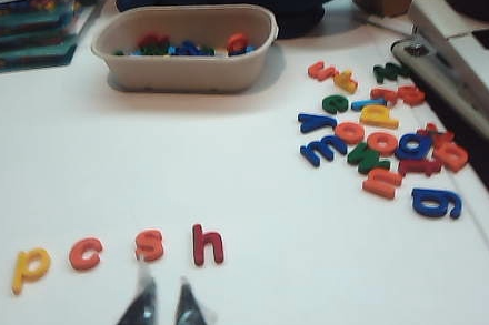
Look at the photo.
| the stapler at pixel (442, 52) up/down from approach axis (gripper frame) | down: 5 inches |
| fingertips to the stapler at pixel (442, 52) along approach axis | 14 inches |
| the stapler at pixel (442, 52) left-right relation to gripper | right |
